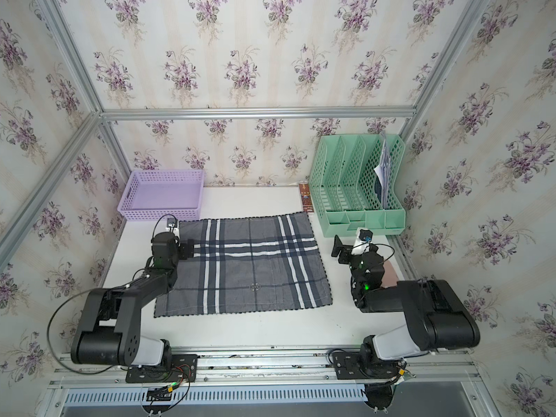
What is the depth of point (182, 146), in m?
1.107
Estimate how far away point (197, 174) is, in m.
1.209
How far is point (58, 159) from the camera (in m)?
0.758
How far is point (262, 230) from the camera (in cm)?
106.1
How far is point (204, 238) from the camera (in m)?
1.041
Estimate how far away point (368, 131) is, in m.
1.066
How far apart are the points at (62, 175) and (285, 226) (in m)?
0.802
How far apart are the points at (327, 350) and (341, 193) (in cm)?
69.6
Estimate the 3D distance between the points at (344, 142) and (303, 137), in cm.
17.1
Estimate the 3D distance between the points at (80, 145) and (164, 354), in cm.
68.6
